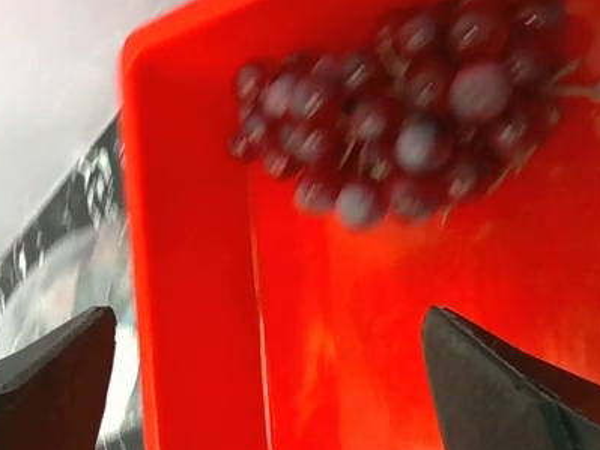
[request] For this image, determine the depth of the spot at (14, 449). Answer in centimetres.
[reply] Looks like 8.9 cm.
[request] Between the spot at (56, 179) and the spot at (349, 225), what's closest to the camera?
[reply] The spot at (349, 225) is nearer.
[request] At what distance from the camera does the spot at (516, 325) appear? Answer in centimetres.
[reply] I'd estimate 25.0 cm.
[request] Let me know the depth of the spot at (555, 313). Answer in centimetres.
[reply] 24.0 cm or so.
